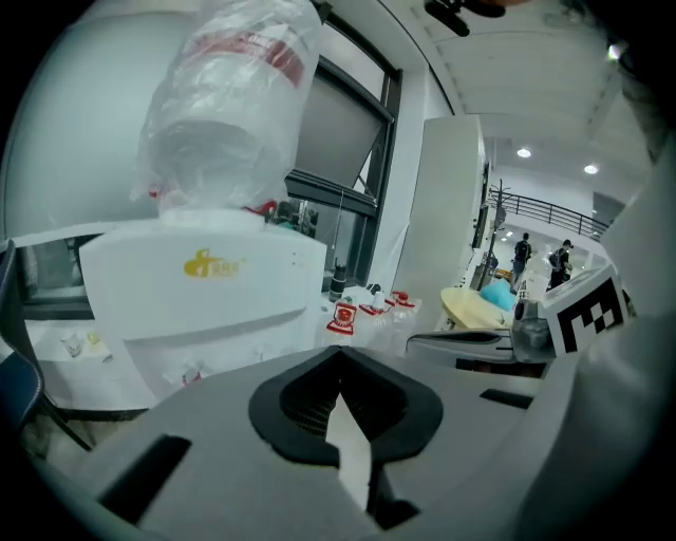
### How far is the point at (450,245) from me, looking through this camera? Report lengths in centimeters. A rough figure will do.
86cm

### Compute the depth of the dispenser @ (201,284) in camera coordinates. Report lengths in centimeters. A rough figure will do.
13cm

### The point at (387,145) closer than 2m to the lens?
yes

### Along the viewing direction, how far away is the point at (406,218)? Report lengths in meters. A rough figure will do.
1.08m

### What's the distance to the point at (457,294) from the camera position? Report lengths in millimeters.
504mm

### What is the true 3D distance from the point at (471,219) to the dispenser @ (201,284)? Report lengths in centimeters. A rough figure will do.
120cm

